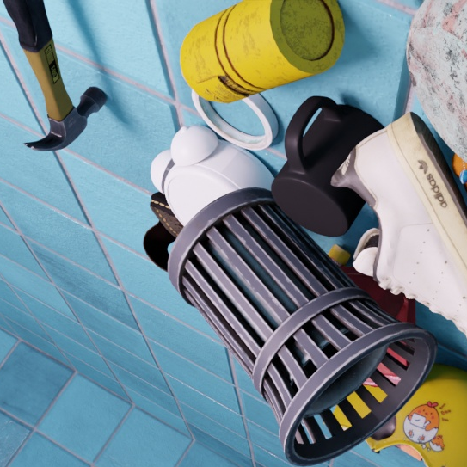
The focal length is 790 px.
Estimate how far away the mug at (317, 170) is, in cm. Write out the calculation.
Opposite edges: (340, 104), (309, 230)
Physical size: about 11.3 cm
Size in pixels = sqrt((340 - 309)^2 + (230 - 104)^2) = 130 px
Distance = focal length * physical size / size in pixels = 790 * 11.3 / 130 = 68.7 cm
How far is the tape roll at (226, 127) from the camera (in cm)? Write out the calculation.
Opposite edges: (200, 116), (277, 118)
Physical size: about 7.6 cm
Size in pixels = sqrt((277 - 200)^2 + (118 - 116)^2) = 77 px
Distance = focal length * physical size / size in pixels = 790 * 7.6 / 77 = 78.0 cm
